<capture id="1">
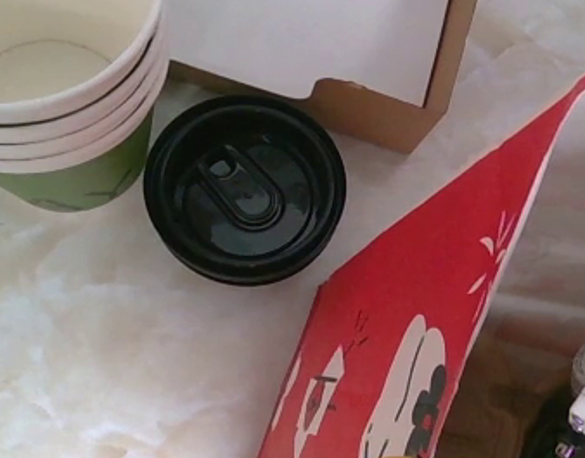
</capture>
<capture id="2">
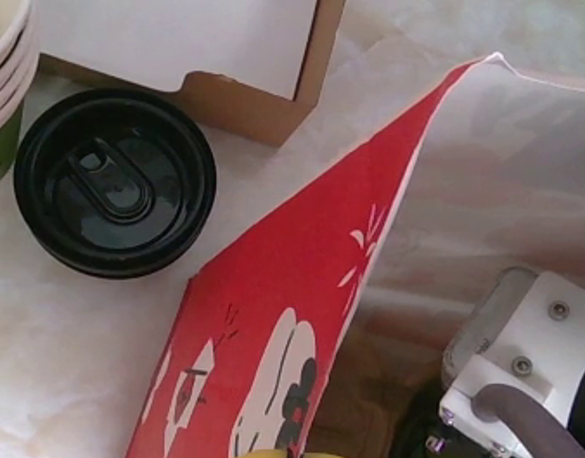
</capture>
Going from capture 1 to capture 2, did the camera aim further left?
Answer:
no
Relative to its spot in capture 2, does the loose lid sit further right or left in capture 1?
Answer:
right
